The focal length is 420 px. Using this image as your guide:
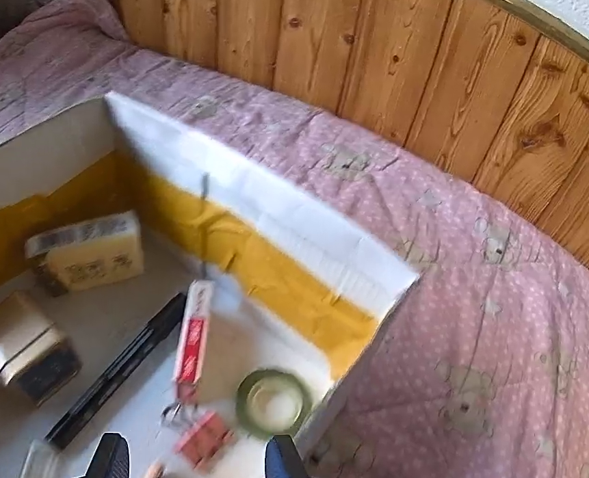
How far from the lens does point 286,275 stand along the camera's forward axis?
0.24 m

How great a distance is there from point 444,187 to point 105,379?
0.39 meters

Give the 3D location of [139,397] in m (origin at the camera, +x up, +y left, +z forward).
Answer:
(-0.098, 0.095, 0.235)

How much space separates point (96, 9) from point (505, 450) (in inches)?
28.93

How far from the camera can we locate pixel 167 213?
0.28 metres

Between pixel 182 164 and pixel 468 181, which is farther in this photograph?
pixel 468 181

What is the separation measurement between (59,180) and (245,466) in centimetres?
22.2

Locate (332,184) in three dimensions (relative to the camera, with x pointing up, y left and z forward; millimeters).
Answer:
(55, -38, 418)

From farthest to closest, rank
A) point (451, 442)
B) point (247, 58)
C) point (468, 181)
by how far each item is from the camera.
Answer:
point (247, 58)
point (468, 181)
point (451, 442)

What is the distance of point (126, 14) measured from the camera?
1.822 ft

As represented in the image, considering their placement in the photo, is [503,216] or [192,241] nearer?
[192,241]

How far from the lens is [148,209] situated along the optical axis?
29.3 cm

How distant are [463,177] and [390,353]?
27.7 cm

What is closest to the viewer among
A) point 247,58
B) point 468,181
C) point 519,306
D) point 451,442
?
point 451,442

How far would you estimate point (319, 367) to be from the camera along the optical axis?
0.27 metres

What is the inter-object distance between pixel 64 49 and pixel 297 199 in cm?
53.1

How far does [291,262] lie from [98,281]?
14.2 cm

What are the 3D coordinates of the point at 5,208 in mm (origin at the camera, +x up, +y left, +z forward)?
(28, 176, 219)

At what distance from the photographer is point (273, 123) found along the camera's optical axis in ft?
1.54

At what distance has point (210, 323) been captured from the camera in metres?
0.28

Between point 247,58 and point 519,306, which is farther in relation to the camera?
point 247,58

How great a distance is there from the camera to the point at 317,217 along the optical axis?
8.16 inches

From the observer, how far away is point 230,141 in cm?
43.3
